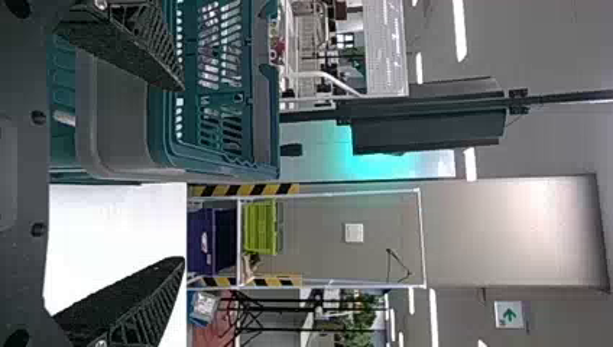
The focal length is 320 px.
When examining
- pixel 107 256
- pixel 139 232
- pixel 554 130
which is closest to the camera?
pixel 107 256

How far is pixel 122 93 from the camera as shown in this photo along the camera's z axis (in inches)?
7.45

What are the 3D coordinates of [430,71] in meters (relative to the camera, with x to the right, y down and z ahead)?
(2.144, -1.815, 5.639)

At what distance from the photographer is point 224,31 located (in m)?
0.517

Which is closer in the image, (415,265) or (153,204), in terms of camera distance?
(153,204)

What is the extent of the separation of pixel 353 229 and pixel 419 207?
0.470 m

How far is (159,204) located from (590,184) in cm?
254.1

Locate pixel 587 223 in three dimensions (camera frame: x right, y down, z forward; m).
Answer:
(1.771, 0.328, 1.993)

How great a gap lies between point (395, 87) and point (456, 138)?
0.382m

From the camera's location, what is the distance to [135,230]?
0.523 m

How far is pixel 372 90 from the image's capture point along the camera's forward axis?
1.512 meters

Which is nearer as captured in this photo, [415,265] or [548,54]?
[415,265]

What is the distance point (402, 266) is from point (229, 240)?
1.162 m

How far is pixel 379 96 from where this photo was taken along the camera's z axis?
4.939 feet

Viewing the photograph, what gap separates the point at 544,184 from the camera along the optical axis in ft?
6.745

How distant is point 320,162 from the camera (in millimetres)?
2310

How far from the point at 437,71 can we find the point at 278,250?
449.5cm

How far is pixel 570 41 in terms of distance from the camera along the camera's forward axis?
2.255m

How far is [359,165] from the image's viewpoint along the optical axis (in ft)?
7.466

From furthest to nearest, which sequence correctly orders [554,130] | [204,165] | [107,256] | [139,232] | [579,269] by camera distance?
[554,130], [579,269], [139,232], [107,256], [204,165]

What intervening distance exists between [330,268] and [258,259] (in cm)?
50.0

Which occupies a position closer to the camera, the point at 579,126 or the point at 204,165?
the point at 204,165

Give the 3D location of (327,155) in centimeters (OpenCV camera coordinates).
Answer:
(11.9, -12.3, 230.7)
